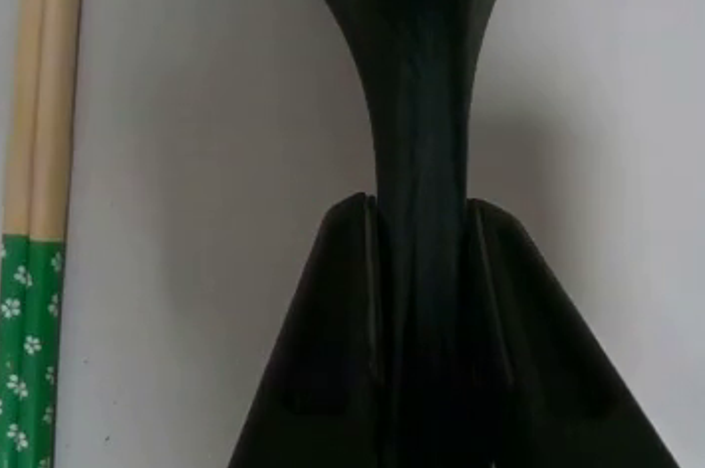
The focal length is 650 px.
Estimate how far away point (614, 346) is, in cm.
17.2
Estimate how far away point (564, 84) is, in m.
0.16
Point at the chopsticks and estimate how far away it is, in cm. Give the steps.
Location: (38, 219)
Opposite edges: (4, 210), (67, 214)
Apparent size = √((67 − 4)² + (214 − 210)²) = 63 px
Physical size ≈ 1.5 cm
Distance from the camera = focal length × physical size / apparent size = 650 × 1.5 / 63 = 15.5 cm
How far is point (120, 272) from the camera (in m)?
0.17
